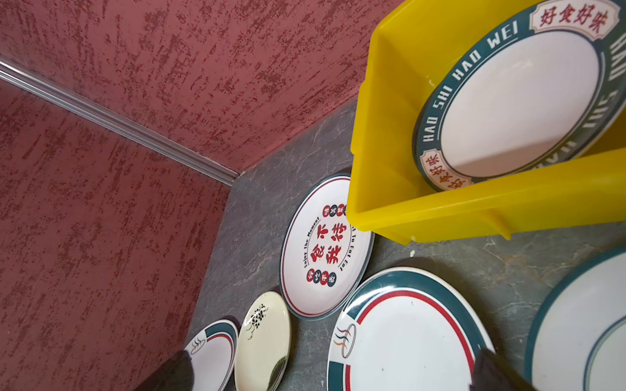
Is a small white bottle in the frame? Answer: No.
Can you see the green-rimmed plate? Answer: Yes.
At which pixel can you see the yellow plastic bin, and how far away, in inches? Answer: (498, 198), 6.4 inches
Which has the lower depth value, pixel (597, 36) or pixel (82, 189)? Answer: Pretty sure it's pixel (597, 36).
